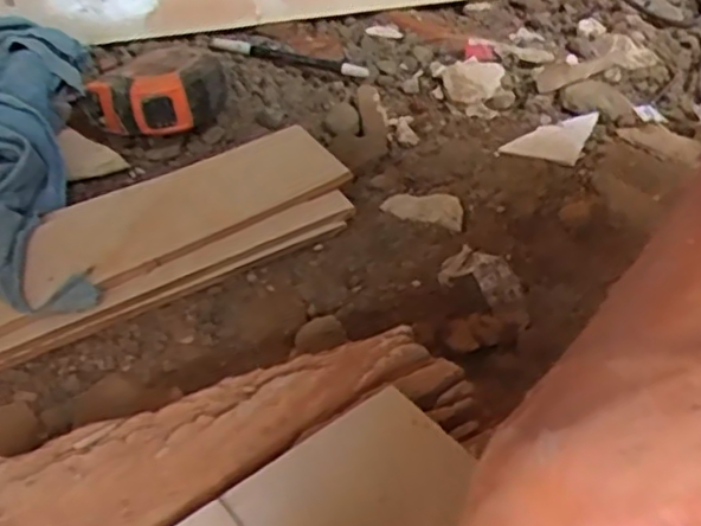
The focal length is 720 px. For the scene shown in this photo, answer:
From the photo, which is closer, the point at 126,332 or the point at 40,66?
the point at 126,332

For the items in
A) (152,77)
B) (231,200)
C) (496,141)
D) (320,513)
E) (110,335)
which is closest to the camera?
(320,513)

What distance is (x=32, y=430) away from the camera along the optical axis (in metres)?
0.365

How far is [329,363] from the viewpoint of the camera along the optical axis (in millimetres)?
304

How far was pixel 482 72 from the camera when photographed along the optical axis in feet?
2.127

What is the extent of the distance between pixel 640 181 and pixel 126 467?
1.427 feet

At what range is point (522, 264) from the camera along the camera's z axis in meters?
0.477

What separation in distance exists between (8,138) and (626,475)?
1.447 ft

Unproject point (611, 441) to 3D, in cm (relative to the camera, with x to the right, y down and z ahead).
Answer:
(4.5, 3.1, 12.6)

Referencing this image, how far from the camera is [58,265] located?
408mm

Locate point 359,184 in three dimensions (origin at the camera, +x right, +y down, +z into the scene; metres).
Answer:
(0.007, -0.058, 0.531)

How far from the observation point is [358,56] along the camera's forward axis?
678 millimetres

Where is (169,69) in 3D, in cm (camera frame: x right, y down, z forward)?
(-13.2, -14.2, 52.9)

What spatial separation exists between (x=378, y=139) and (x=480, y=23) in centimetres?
27.5

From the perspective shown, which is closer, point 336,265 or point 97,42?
point 336,265

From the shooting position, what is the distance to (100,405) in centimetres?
37.5

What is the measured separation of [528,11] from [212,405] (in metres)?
0.691

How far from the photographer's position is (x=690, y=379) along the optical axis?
0.417 ft

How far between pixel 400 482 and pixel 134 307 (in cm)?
22.7

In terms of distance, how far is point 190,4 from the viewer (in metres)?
0.666

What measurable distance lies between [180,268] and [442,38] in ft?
1.403

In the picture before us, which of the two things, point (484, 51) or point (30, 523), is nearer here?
point (30, 523)

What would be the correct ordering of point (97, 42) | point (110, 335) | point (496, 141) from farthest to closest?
point (97, 42) → point (496, 141) → point (110, 335)
